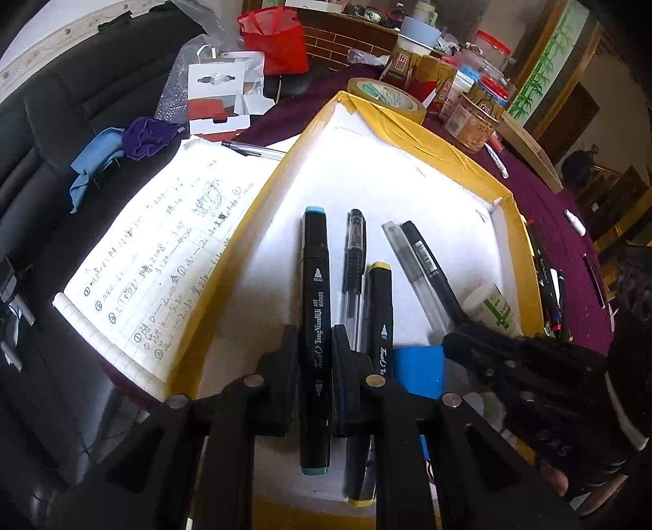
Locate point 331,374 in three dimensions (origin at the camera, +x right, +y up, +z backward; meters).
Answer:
(0.008, -0.049, -0.108)

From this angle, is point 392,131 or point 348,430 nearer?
point 348,430

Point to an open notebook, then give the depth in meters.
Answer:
[163,252], 0.138 meters

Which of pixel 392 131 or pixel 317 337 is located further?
pixel 392 131

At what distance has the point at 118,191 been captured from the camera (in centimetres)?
53.8

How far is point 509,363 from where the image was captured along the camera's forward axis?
96 mm

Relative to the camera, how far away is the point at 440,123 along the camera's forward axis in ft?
1.162

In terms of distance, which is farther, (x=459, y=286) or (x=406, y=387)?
(x=459, y=286)

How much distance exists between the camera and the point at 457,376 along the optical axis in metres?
0.142

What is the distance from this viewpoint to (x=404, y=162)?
233 mm

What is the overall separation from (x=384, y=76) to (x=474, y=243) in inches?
14.37

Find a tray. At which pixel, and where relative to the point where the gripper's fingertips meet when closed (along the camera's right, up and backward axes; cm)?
(428, 130), offset (11.7, 17.6, -8.0)

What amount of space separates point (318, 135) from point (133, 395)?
0.230 meters

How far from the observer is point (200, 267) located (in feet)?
0.461

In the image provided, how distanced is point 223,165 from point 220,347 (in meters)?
0.136

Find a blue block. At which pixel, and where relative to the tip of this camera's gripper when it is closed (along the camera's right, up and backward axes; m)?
(419, 367), offset (0.059, -0.020, 0.008)

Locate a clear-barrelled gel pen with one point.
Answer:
[354,261]

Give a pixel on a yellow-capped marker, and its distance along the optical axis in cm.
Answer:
(379,310), 13.7 cm

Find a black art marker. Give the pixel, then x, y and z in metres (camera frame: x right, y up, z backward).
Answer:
[314,310], at (0.000, -0.021, -0.124)

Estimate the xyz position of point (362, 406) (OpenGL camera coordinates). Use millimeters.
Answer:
(16, -44, -70)

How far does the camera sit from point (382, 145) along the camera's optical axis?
234mm

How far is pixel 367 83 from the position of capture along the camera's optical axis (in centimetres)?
26.4

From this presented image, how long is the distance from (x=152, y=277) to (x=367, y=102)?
237mm
